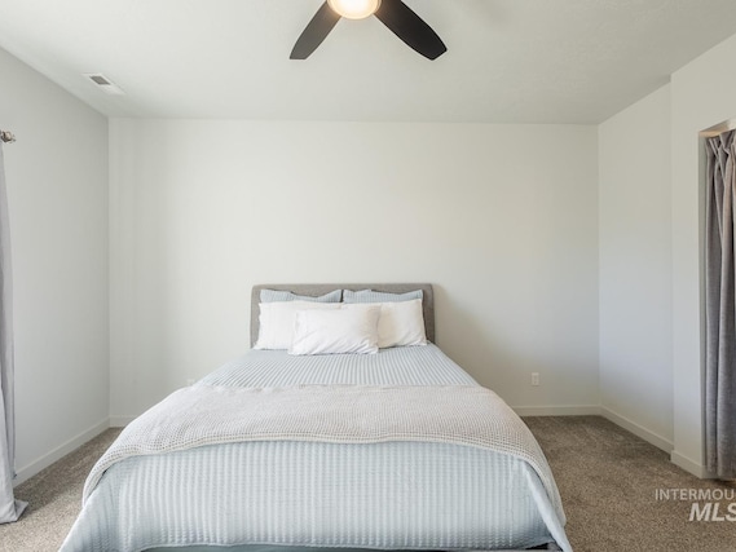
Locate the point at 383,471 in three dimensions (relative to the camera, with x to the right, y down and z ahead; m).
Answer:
(0.05, 0.62, 1.20)

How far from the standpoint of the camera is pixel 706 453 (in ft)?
7.11

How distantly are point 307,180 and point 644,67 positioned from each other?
240 cm

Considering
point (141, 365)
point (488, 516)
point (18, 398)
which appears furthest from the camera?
point (141, 365)

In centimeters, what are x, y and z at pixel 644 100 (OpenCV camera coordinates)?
(200, -127, 274)

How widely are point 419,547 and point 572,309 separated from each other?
265 cm

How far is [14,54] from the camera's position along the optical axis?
2.19m

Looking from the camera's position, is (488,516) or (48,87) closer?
(488,516)

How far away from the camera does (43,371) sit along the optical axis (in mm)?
2400

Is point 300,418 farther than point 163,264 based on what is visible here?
No

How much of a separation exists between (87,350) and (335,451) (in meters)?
2.53

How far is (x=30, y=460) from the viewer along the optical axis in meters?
2.28

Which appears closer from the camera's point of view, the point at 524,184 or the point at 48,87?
the point at 48,87

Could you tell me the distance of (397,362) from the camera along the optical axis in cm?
221

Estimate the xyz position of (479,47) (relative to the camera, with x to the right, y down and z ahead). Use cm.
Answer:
(62, -127, 210)

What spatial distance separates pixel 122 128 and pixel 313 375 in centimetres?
267

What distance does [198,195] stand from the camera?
3.10 metres

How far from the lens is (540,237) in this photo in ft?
10.6

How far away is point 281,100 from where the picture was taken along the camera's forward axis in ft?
9.02

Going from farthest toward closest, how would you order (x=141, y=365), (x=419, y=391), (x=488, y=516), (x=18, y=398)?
(x=141, y=365), (x=18, y=398), (x=419, y=391), (x=488, y=516)

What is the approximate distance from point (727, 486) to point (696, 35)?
8.07 ft

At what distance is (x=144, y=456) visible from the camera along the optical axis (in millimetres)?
1200

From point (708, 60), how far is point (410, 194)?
1.95m
